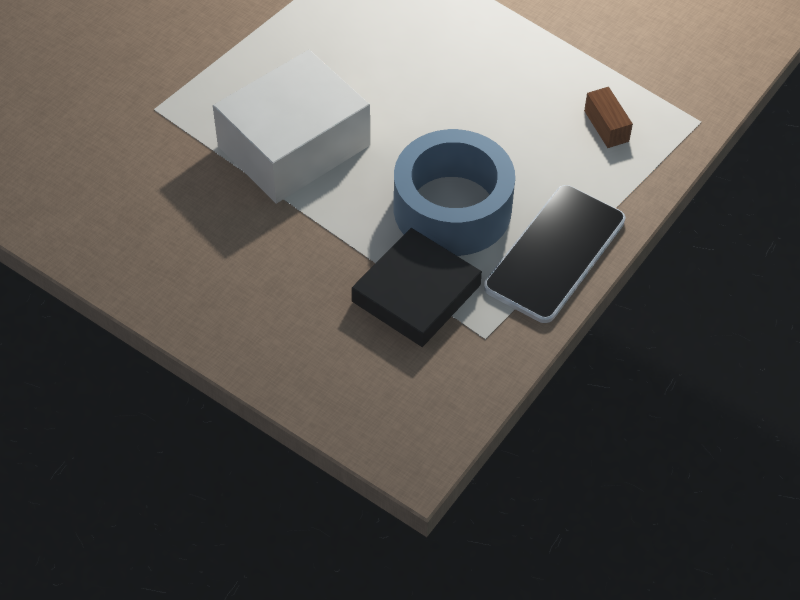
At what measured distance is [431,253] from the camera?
135.6 cm

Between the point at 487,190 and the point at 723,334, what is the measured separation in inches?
43.39

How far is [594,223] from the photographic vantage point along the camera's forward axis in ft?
4.58

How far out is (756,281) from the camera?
2489 mm

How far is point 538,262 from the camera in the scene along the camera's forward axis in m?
1.37

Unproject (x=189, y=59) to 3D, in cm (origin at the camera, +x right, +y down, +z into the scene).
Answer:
(-20.5, -23.4, 152.1)

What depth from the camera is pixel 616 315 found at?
2.45 metres

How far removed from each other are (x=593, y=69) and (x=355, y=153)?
255mm

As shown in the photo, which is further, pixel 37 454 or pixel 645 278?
pixel 645 278

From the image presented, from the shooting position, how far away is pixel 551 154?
1.45 m

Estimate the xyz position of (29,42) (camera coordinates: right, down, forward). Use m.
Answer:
(-0.364, -0.253, 1.532)

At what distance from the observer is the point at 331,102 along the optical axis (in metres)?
1.41

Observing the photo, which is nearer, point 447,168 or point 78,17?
point 447,168

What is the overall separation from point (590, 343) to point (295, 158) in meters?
1.12

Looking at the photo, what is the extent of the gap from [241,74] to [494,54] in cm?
24.7

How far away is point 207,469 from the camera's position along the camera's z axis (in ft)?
7.49

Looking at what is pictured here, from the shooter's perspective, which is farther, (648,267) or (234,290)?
(648,267)
